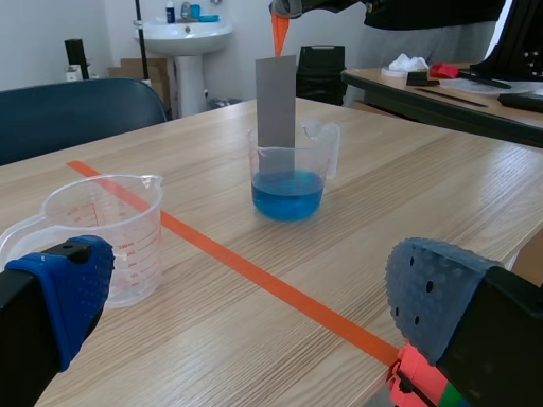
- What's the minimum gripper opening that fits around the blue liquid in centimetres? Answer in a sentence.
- The blue liquid has a width of 7.3cm.
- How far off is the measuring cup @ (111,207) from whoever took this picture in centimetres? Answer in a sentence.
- The camera is separated from the measuring cup @ (111,207) by 36.1cm.
